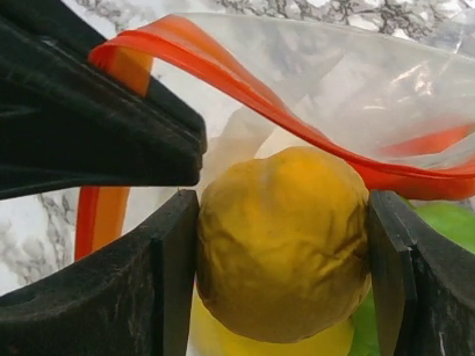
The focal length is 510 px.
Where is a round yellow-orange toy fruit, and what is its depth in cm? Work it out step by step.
Position in the image: (283, 281)
Opposite edges: (283, 150), (283, 342)
Apparent size = 342 − 150 = 192 px
Actual size ≈ 5.1 cm
Distance from the camera = focal length × actual size ÷ apparent size = 510 × 5.1 ÷ 192 = 13.5 cm
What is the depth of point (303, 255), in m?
0.124
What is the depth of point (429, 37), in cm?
37.4
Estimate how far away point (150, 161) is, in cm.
11.1
